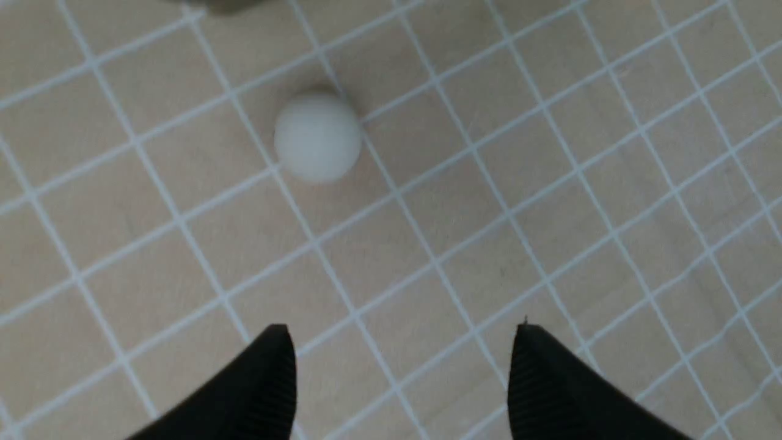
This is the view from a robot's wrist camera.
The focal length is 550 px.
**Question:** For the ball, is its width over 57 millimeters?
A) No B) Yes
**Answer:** A

